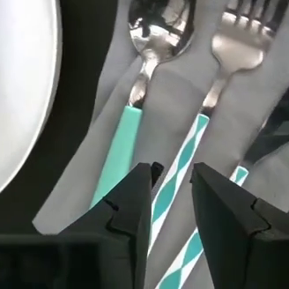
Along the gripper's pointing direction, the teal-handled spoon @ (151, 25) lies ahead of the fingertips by 7.4 centimeters.
